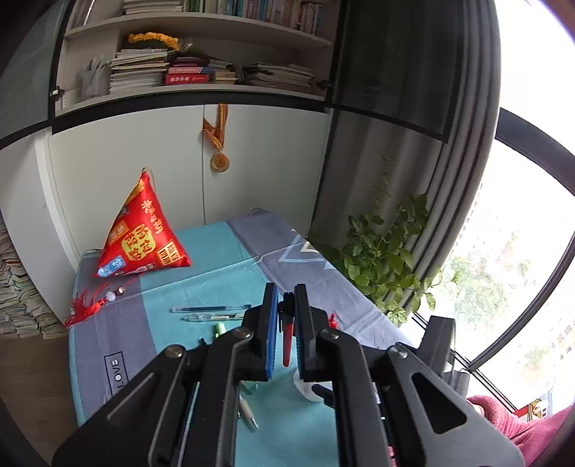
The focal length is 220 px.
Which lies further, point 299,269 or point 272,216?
point 272,216

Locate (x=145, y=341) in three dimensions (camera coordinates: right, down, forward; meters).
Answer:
(-0.232, 0.173, 0.270)

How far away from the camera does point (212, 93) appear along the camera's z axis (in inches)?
21.94

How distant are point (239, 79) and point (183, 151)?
399 mm

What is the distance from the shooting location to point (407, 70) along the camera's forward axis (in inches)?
20.24

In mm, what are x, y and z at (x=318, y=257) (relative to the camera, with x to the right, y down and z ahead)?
(72, 54, 519)

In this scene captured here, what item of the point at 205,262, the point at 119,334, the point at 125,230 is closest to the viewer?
the point at 119,334

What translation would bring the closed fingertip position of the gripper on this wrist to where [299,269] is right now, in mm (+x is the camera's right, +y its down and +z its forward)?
(24, 42, 347)

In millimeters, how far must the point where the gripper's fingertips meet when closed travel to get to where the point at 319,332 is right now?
50

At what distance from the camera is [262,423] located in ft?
0.685

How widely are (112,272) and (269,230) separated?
399mm

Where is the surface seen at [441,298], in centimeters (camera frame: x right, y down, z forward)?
(72.0, 30.1, 82.9)

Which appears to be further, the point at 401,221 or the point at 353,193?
the point at 353,193

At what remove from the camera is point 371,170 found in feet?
2.728

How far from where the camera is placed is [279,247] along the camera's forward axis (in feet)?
1.738

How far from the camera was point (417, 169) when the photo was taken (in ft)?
2.219

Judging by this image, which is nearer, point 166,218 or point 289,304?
point 289,304

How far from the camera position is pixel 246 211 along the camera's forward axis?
2.855 ft

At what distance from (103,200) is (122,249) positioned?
1.210 ft

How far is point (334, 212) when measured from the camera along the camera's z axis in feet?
3.490

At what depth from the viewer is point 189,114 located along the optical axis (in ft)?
1.771

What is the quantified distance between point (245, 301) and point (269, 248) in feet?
0.549

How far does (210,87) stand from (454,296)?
1.281 m

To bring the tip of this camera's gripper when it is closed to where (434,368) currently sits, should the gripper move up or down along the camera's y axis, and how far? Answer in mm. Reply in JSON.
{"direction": "down", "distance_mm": 62}

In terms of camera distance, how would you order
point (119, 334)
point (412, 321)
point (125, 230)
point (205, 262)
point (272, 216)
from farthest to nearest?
point (412, 321)
point (272, 216)
point (205, 262)
point (125, 230)
point (119, 334)

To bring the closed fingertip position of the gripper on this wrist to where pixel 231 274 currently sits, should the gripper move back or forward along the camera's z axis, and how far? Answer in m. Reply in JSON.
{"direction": "forward", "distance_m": 0.304}

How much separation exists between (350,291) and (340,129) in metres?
0.761
